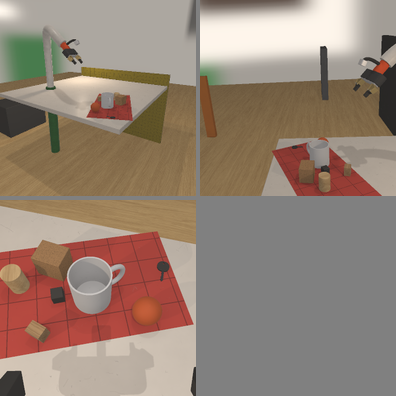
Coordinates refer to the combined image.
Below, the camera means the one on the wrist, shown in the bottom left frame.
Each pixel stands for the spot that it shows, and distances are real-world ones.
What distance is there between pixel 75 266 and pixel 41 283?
0.383ft

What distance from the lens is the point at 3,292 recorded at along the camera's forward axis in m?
0.439

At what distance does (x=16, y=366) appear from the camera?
0.371m

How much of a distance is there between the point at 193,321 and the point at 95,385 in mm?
230

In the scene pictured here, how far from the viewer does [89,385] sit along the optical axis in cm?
35.2

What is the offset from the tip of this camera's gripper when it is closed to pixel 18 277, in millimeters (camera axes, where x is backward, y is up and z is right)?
(-292, 82, -160)

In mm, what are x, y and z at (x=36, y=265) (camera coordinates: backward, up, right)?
(-423, 69, -128)

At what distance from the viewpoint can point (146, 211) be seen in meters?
1.464

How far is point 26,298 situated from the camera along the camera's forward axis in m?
0.431

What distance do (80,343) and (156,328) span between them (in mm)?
153

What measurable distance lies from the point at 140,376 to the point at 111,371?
53 mm

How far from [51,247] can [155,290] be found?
23.9cm

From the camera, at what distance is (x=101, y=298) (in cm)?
35.7

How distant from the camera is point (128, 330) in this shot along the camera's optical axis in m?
0.393

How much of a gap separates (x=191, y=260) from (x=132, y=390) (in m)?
0.321

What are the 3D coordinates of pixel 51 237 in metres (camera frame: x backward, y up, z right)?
(-0.504, 0.152, -0.117)

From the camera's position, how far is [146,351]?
1.230ft

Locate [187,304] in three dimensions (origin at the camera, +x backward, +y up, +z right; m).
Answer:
(-0.414, -0.014, 0.190)

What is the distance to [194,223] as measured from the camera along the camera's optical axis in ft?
4.601
